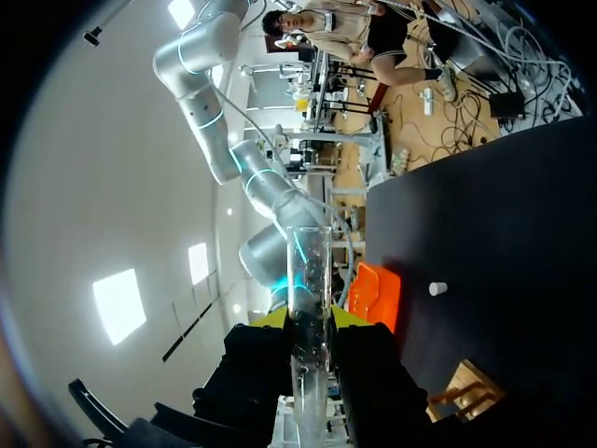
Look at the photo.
Which is nearer to us in this shot, point (375, 157) or the test tube near (308, 281)?
=> test tube near (308, 281)
Which is nearer to us in this shot, point (229, 298) or point (229, 378)?
=> point (229, 378)
Which is nearer to us in this shot, point (388, 146) or point (421, 286)?
=> point (421, 286)
Which is nearer to us in this shot, point (268, 85) or point (388, 257)?
=> point (388, 257)
In the actual world, point (229, 378) is how far from the test tube near (308, 281) (metres)?
=> 0.081
